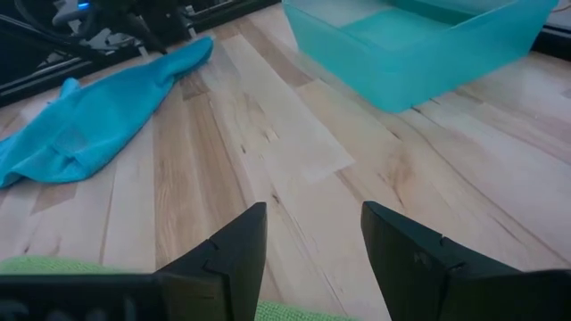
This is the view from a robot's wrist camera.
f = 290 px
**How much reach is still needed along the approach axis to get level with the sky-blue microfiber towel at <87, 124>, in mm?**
Around 244mm forward.

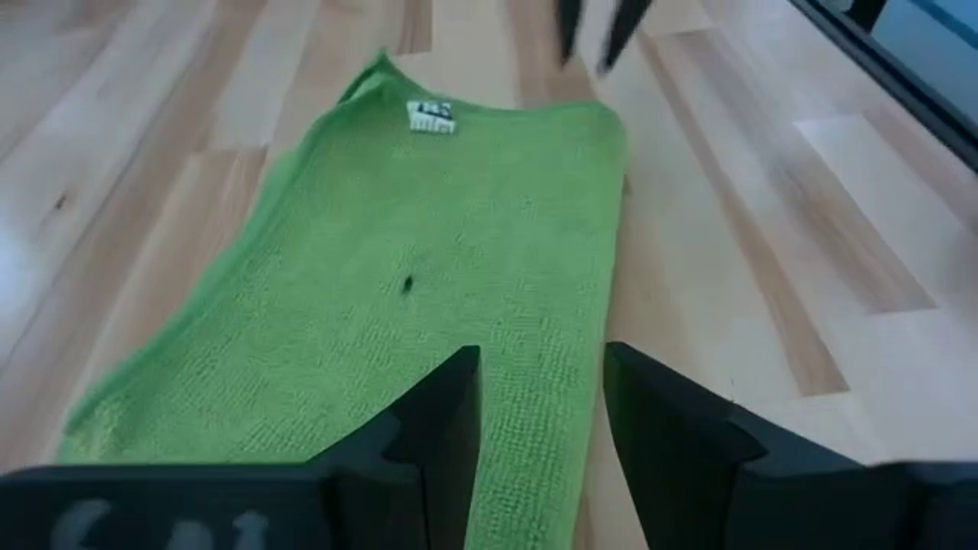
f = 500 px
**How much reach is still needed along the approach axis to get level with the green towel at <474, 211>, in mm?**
Around 116mm forward.

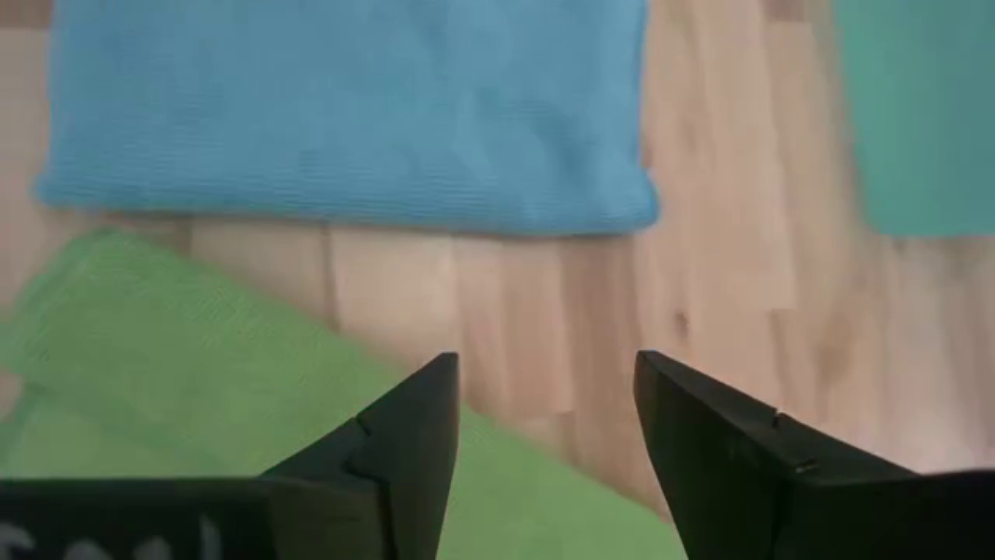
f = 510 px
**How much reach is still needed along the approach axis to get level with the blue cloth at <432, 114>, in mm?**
Around 108mm forward.

